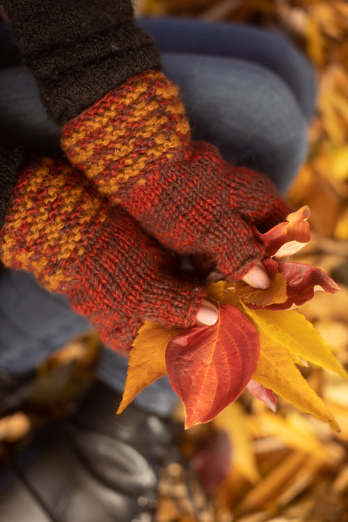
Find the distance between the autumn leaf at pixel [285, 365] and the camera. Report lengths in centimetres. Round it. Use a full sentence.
From the viewpoint of this photo, the autumn leaf at pixel [285, 365] is 34 cm away.
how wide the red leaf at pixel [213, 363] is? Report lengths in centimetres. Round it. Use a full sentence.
The estimated width of the red leaf at pixel [213, 363] is 6 cm.
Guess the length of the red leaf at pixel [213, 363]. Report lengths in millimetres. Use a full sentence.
Taking its longest dimension, the red leaf at pixel [213, 363] measures about 89 mm.
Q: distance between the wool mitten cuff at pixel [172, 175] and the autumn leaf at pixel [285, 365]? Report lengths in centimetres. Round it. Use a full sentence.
The distance from the wool mitten cuff at pixel [172, 175] to the autumn leaf at pixel [285, 365] is 16 cm.
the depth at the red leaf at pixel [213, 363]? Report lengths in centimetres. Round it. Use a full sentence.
Seen from the camera, the red leaf at pixel [213, 363] lies at a depth of 34 cm.
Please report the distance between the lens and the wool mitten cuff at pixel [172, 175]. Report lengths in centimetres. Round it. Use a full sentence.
The wool mitten cuff at pixel [172, 175] sits 35 cm from the camera.
